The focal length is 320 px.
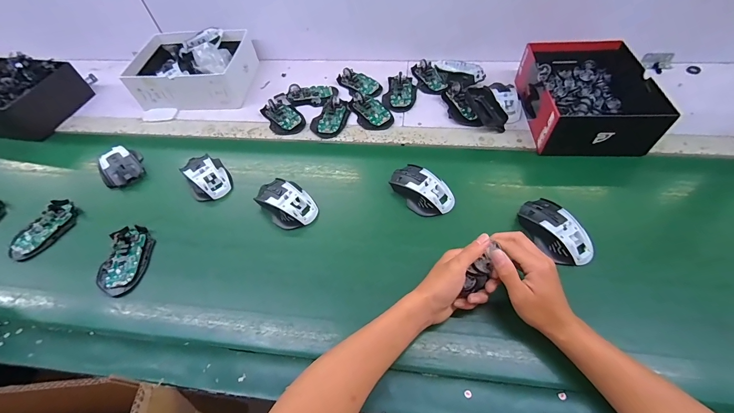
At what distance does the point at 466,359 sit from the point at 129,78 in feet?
2.740

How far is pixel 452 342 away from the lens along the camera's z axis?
418 mm

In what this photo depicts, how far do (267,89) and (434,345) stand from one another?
0.667 meters

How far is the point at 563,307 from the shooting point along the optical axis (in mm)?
379

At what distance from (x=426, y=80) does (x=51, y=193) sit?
80.4 centimetres

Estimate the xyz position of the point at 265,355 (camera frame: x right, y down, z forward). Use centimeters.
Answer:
(-13.5, 19.8, 42.4)

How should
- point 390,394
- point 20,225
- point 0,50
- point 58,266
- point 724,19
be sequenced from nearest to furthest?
point 390,394 < point 58,266 < point 20,225 < point 724,19 < point 0,50

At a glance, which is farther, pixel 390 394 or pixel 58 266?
pixel 58 266

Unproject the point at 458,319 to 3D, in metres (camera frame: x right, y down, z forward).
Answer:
(0.125, 0.154, 0.434)

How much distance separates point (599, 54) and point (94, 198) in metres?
1.037

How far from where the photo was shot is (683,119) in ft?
2.119

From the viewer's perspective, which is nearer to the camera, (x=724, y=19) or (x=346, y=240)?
(x=346, y=240)

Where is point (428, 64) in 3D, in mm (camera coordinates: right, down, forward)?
(144, -334, 751)

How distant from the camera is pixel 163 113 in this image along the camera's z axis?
0.734m

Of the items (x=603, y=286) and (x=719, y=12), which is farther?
(x=719, y=12)

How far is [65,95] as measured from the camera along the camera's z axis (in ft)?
2.431

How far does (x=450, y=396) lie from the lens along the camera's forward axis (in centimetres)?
38.7

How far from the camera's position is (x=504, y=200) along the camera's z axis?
540mm

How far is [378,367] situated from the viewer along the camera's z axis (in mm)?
370

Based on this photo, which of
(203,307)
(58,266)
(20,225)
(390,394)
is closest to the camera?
(390,394)

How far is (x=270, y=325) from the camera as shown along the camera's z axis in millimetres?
446

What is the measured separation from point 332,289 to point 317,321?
51 millimetres

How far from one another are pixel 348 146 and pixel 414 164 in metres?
0.142
